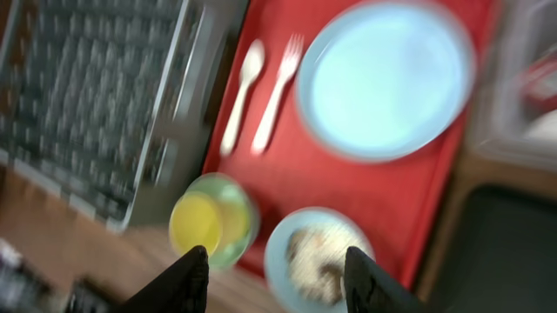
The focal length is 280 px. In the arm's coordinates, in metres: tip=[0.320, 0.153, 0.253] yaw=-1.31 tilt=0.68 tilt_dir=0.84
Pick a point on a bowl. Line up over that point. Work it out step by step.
Bowl: at (308, 216)
Spot straight below the gripper: (366, 210)
Gap right in the picture ~ -0.064 m
Gap up in the picture ~ -0.009 m
Picture right, in the arm's axes = (cos(yaw), sin(yaw)) = (cos(-1.31), sin(-1.31)) = (0.258, -0.966)
Picture up, in the arm's axes = (-sin(yaw), cos(yaw)) = (0.966, 0.258)
Move = gap right * picture right + gap up * picture up = -0.064 * (0.258, -0.966) + (-0.009) * (0.966, 0.258) = (-0.025, 0.060) m
New position = tip + move = (0.320, 0.153) + (-0.025, 0.060) = (0.295, 0.213) m
Distance to move = sqrt((-0.025)**2 + 0.060**2) = 0.065 m
Lined up to begin with (within 0.02 m)? 0.065 >= 0.02, so no
